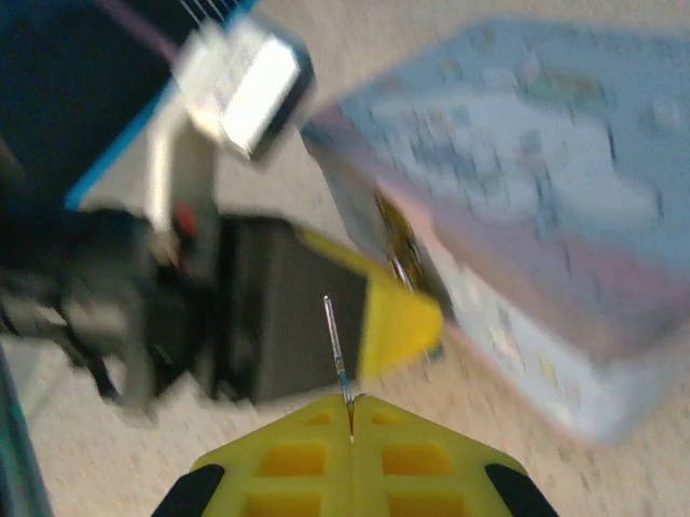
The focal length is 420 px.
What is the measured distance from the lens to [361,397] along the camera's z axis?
0.088 meters

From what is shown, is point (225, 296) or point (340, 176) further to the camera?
point (340, 176)

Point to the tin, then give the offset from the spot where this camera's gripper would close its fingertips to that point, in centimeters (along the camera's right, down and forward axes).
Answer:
(518,204), offset (5.2, -5.3, 3.7)

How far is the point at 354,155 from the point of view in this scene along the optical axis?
176 mm

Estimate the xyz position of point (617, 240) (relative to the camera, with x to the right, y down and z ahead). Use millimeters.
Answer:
(73, -6, 112)

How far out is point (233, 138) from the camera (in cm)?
14.1

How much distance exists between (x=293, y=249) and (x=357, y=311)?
0.028 m

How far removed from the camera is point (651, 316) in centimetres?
9.9

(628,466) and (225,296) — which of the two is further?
(628,466)

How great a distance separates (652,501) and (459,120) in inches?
6.43

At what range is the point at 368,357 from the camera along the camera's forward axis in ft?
0.444

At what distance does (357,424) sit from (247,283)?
71mm

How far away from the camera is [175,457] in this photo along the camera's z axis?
273 millimetres

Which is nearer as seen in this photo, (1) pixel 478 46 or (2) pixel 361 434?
(2) pixel 361 434

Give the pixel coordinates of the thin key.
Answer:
(335, 345)

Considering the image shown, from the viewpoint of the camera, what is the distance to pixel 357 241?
0.797 ft

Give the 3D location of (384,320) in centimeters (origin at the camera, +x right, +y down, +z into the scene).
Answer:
(1.2, 1.9, 13.6)

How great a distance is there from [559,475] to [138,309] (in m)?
0.174

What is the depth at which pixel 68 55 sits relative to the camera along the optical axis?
57.2 centimetres
